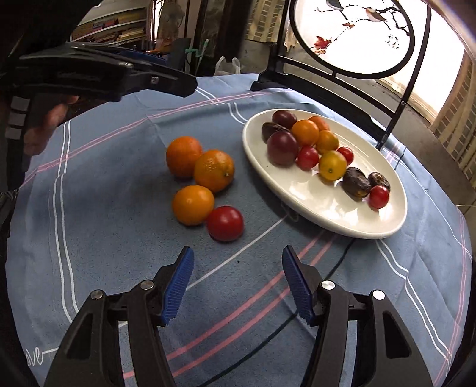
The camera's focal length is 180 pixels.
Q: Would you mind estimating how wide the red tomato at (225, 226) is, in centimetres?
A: 3 cm
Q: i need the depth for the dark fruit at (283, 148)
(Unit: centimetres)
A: 20 cm
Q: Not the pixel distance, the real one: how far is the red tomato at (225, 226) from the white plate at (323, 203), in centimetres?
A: 12 cm
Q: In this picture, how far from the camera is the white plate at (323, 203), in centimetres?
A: 19 cm
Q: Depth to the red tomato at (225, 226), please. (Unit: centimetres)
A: 15 cm
